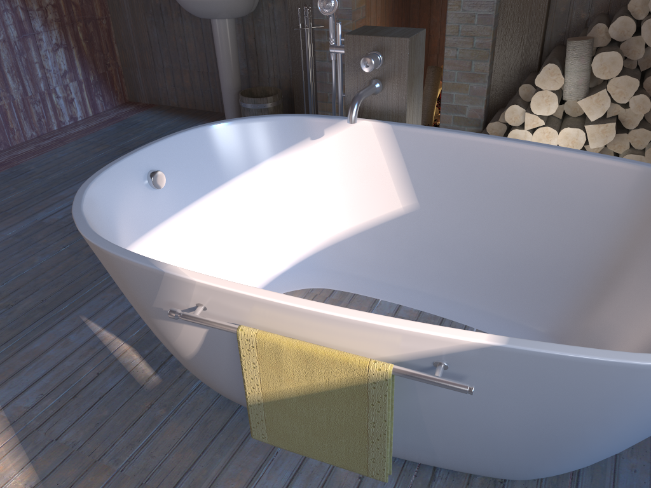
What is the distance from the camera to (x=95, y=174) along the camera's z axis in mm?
1840

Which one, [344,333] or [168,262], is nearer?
[344,333]

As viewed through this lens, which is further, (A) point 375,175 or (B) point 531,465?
(A) point 375,175

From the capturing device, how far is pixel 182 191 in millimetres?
2154

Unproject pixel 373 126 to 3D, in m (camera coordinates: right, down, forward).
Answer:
(0.19, -0.45, 2.18)

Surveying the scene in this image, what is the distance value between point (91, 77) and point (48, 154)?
984mm

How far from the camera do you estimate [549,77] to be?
284 cm

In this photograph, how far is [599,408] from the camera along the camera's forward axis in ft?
3.69

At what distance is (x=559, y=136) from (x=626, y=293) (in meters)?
1.38

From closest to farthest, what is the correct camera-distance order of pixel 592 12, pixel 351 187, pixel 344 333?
pixel 344 333 < pixel 351 187 < pixel 592 12

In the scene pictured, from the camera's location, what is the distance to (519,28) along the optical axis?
316cm

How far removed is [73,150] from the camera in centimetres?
390

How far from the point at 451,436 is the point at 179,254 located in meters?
1.22

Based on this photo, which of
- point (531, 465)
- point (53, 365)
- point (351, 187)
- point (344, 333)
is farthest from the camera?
point (351, 187)

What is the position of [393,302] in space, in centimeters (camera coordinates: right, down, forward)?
(27, 23, 226)

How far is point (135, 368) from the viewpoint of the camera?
6.54 ft

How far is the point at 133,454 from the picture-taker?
5.49ft

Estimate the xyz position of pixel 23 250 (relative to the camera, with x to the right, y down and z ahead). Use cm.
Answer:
(-146, 3, 274)

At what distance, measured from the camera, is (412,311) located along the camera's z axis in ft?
7.25

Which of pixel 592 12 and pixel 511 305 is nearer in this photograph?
pixel 511 305

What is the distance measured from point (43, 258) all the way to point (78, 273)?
0.26 meters

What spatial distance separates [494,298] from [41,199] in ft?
8.40

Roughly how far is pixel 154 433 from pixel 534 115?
7.83 feet
